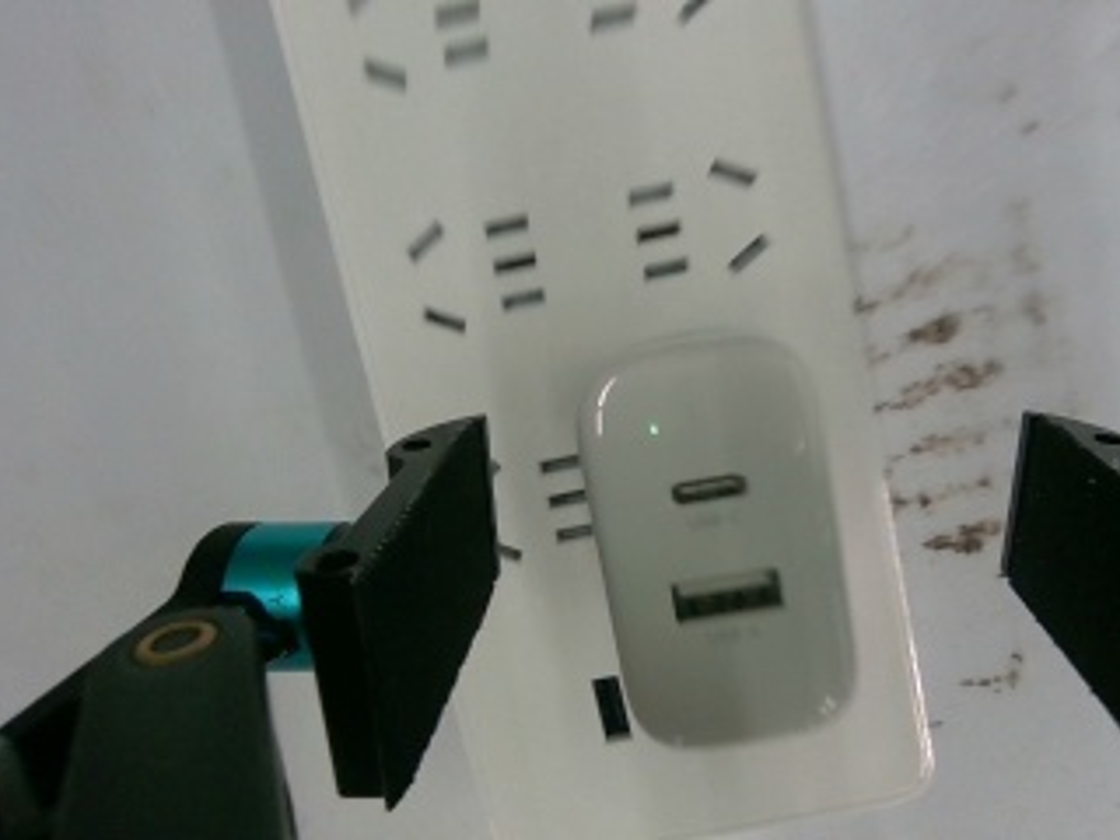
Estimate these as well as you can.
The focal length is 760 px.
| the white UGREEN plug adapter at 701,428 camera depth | 0.132 m. |
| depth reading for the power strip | 0.127 m. |
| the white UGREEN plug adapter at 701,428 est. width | 0.041 m. |
